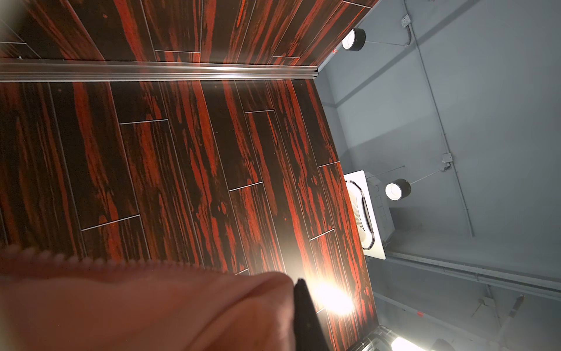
The distance from the camera to pixel [201, 89] comes out to 61.2 centimeters.
Measured from the camera, pixel [491, 144] is 182.2 centimeters away.
A straight line from pixel [201, 89] to pixel [266, 268] would be 56.1 centimeters long.
Comparing pixel [345, 287] with pixel [62, 58], the nearer to the camera is pixel [62, 58].
Pixel [266, 268] sits 61.5 centimeters from the camera.
The camera sees pixel [399, 58] at a depth of 235.1 centimeters.
